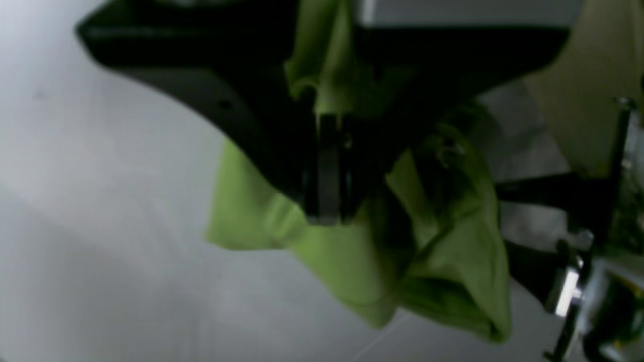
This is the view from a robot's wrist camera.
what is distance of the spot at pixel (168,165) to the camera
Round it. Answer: It's about 8 inches away.
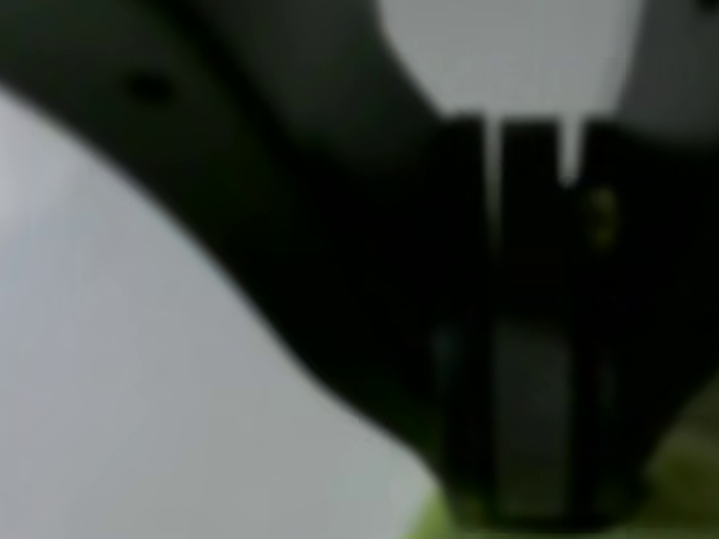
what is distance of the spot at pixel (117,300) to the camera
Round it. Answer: It's about 6 inches away.
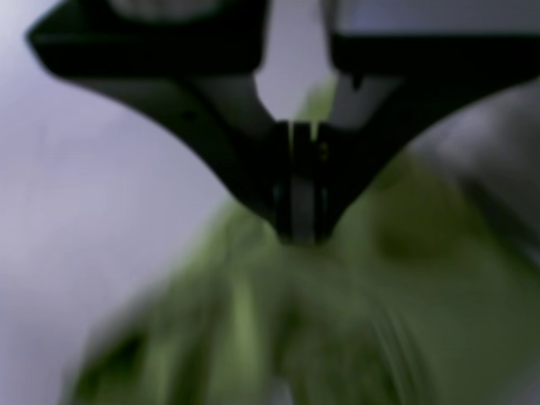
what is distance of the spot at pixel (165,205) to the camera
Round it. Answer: It's about 8 inches away.
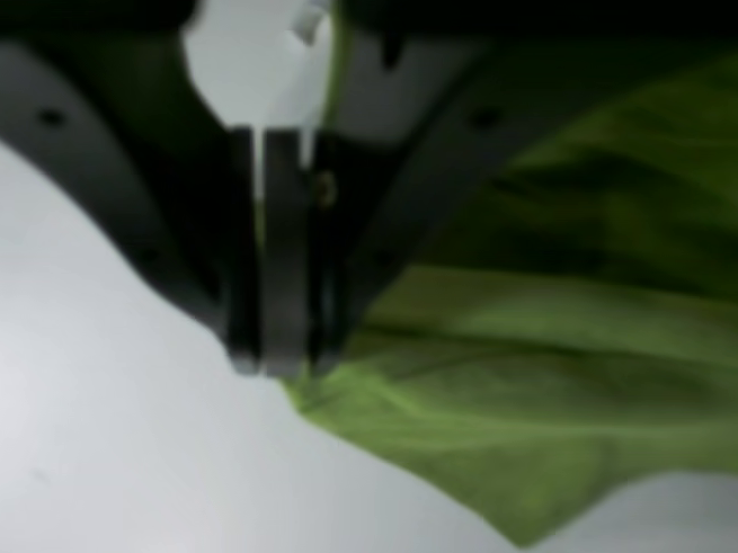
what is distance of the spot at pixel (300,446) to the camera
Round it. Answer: It's about 8 inches away.
